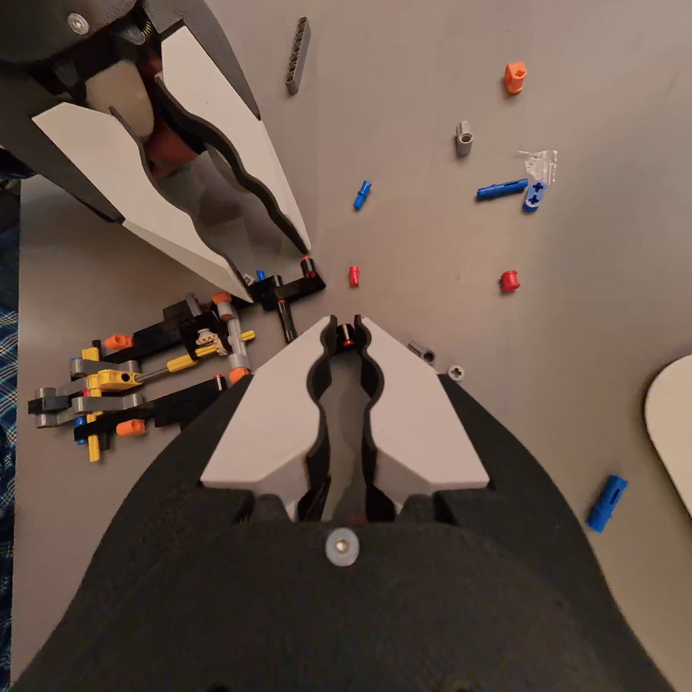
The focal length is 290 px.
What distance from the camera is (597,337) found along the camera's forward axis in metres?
0.135

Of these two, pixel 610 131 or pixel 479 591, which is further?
pixel 610 131

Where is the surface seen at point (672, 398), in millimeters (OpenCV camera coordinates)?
(137, 22, 122)

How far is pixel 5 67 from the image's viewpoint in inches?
4.02

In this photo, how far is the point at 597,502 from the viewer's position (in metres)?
0.121

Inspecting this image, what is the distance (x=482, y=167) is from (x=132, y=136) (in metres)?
0.172

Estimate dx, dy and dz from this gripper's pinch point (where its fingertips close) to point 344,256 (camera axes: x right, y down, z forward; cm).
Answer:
(-0.1, -3.9, 2.0)

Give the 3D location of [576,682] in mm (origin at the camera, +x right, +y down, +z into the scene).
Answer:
(29, 43, 37)

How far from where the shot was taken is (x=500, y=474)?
0.065 meters

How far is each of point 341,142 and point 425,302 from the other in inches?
4.79

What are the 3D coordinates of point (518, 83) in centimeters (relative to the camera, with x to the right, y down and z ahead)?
(9.6, -14.6, 16.2)

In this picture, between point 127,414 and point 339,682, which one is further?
point 127,414

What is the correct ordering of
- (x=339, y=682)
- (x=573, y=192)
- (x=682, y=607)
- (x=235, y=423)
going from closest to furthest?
1. (x=339, y=682)
2. (x=235, y=423)
3. (x=682, y=607)
4. (x=573, y=192)

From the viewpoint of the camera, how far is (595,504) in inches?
4.83

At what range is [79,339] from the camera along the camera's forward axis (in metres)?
0.204

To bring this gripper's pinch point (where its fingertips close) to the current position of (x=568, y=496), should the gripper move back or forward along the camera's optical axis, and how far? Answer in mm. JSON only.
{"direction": "back", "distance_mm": 27}

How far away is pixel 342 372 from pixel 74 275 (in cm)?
22.0

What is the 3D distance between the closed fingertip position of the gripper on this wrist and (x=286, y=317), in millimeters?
35

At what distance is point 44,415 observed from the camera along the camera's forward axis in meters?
0.174

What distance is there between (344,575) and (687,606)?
15.9 cm

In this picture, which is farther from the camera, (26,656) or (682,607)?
(26,656)

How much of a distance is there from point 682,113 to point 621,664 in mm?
232

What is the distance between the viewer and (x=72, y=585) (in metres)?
0.168

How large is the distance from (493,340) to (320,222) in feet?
0.398

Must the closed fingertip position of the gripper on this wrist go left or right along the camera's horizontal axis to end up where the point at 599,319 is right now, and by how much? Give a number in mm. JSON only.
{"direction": "right", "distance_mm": 119}

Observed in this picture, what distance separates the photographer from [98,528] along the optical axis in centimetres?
17.2

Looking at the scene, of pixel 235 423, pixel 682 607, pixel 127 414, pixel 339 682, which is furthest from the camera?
pixel 127 414
